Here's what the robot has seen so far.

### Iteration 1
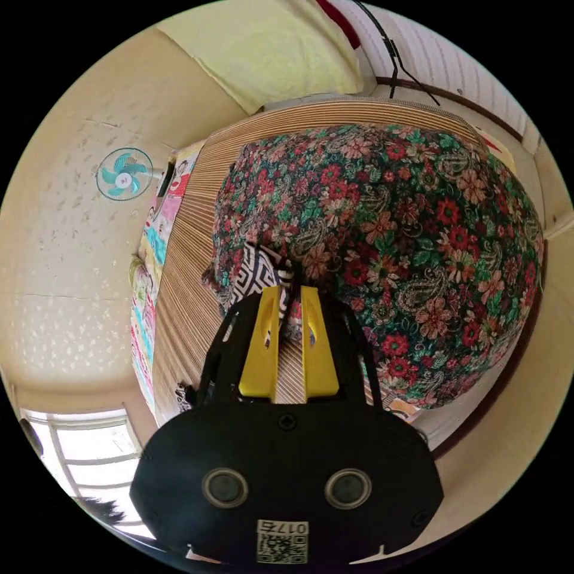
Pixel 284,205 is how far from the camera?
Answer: 0.218 m
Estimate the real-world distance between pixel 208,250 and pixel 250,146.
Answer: 0.261 m
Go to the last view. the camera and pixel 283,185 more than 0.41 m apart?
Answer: no
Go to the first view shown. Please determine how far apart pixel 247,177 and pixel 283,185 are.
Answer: 0.120 m

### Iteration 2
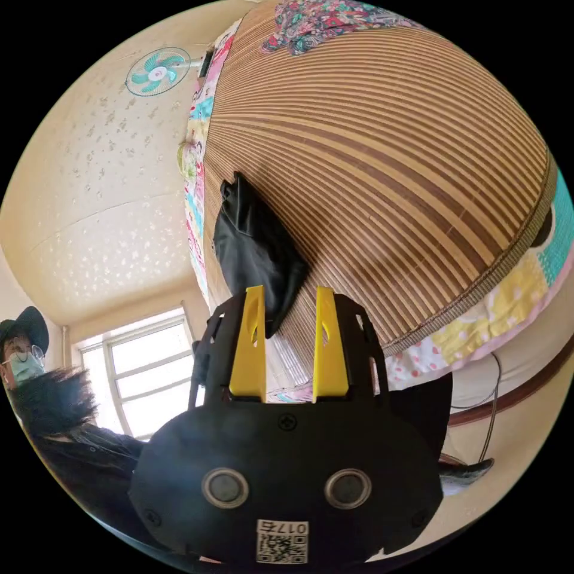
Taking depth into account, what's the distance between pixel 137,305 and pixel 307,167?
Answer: 2.427 m
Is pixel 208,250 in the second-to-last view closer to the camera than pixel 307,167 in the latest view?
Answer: no
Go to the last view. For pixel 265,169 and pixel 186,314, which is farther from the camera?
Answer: pixel 186,314
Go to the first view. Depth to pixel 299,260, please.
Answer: 0.210 m
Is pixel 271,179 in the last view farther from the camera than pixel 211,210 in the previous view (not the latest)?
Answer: no
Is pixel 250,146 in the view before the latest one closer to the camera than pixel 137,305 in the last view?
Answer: yes
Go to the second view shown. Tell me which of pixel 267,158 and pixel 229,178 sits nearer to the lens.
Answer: pixel 267,158
